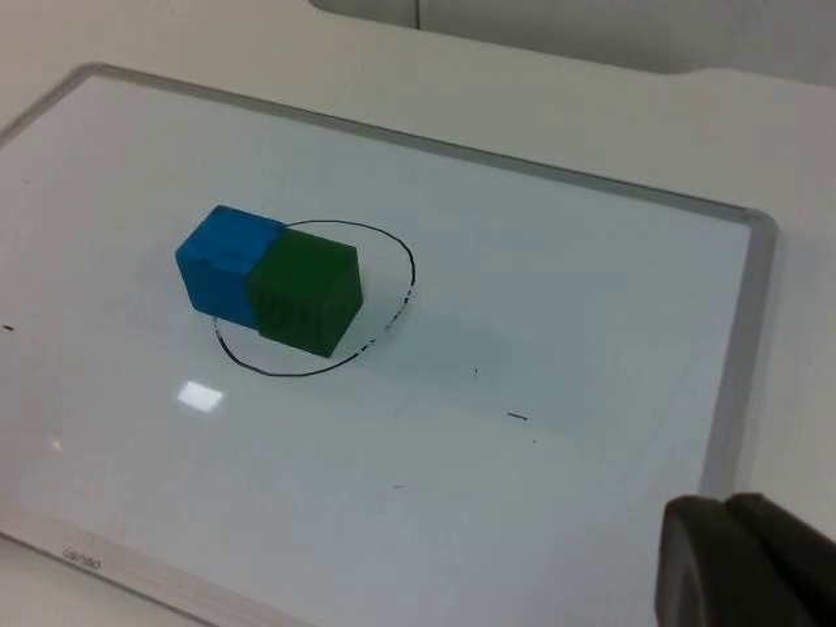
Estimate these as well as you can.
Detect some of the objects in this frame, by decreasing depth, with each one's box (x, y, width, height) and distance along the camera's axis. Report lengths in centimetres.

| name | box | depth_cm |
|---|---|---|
| whiteboard | [0, 67, 775, 560] | 46.9 |
| blue cube | [175, 205, 111, 123] | 45.6 |
| green cube | [247, 229, 116, 128] | 44.3 |

